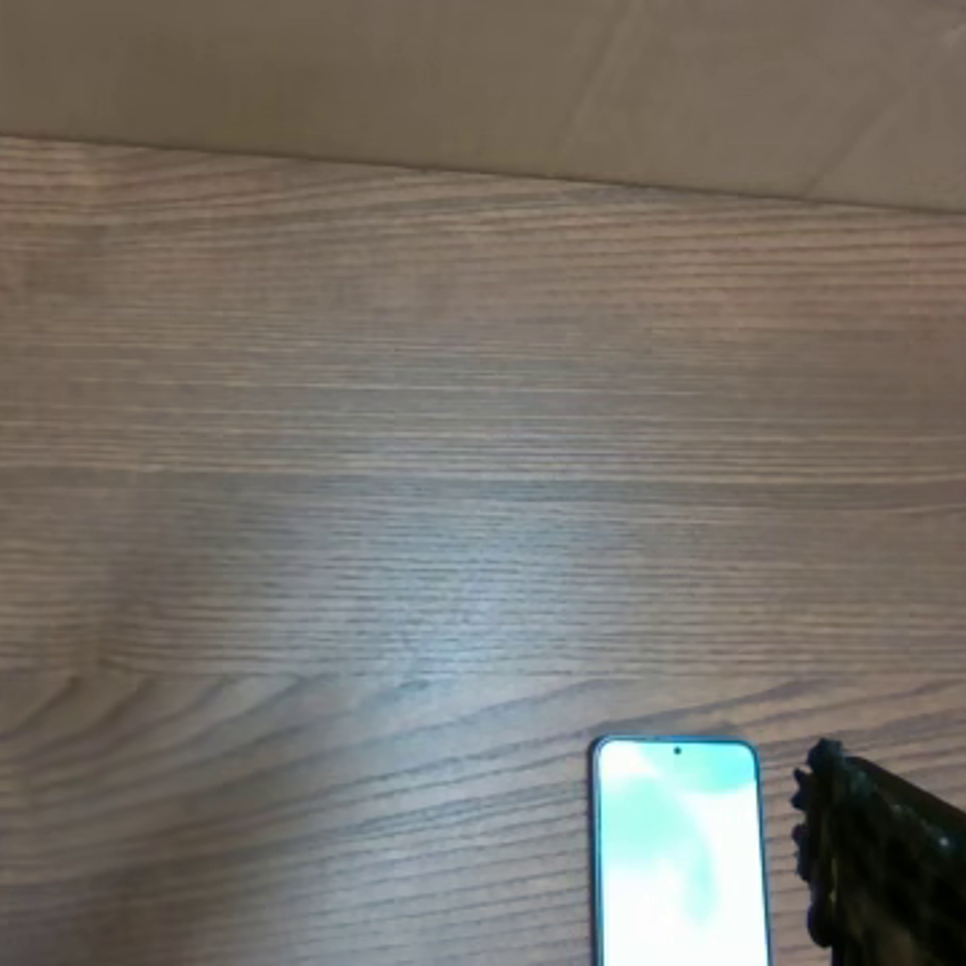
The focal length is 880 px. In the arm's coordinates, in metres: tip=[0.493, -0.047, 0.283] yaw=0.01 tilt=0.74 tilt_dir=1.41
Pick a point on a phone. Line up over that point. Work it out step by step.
Phone: pixel (677, 806)
Where the gripper would land: (290, 744)
Gap right in the picture ~ 0.167 m
Gap up in the picture ~ -0.026 m
Picture right, in the arm's axes = (cos(yaw), sin(yaw)) = (cos(0.01), sin(0.01)) = (1.000, 0.010)
Picture up, in the arm's axes = (-sin(yaw), cos(yaw)) = (-0.010, 1.000)
Move = gap right * picture right + gap up * picture up = 0.167 * (1.000, 0.010) + (-0.026) * (-0.010, 1.000) = (0.167, -0.024) m
Target = tip + move = (0.493, -0.047) + (0.167, -0.024) = (0.660, -0.071) m
Length of the move = sqrt(0.167**2 + (-0.024)**2) = 0.169 m
Lined up to begin with (within 0.02 m)? 0.169 >= 0.02, so no
